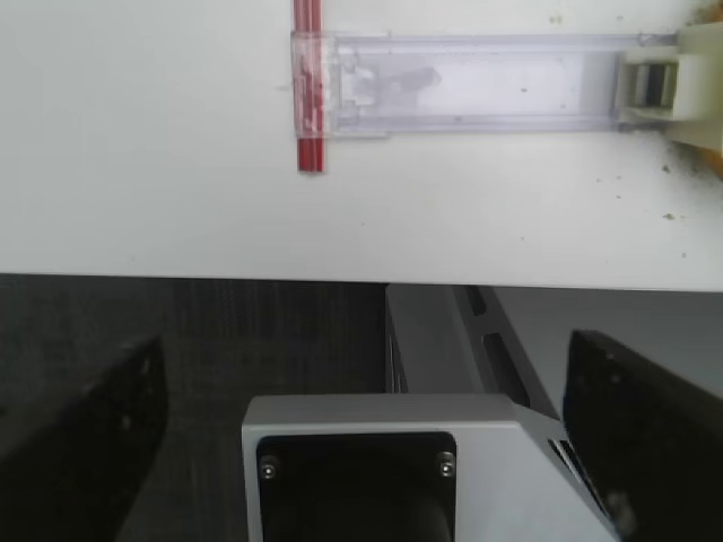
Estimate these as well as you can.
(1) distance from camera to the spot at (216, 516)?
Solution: 125.6 cm
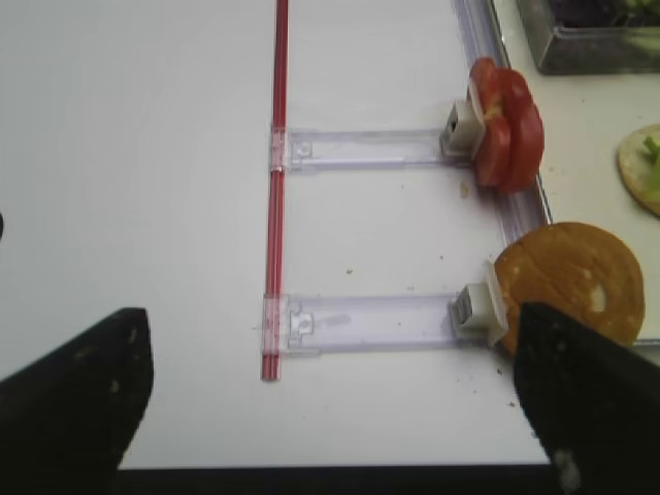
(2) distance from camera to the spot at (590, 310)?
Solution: 27.0 cm
